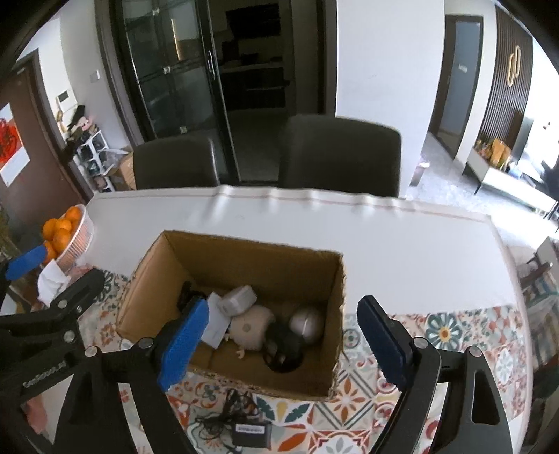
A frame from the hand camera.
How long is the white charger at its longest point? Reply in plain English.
That's around 56 mm.
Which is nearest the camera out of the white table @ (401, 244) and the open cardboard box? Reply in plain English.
That would be the open cardboard box.
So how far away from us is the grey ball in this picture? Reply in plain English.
That's 284 mm.
